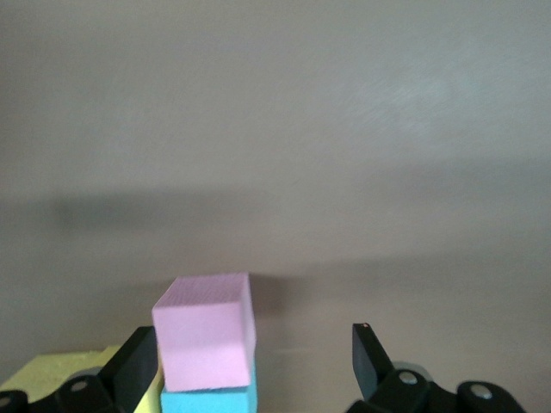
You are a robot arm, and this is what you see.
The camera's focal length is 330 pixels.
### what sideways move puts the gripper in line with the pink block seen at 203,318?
3.7 cm left

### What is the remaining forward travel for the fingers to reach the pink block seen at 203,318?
approximately 5.4 cm

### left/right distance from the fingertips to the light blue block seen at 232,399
2.0 cm left

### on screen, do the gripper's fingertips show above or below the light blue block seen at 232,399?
above

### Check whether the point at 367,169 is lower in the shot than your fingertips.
no

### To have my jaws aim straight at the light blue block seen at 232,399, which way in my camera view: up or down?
down

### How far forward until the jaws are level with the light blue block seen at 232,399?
approximately 5.8 cm

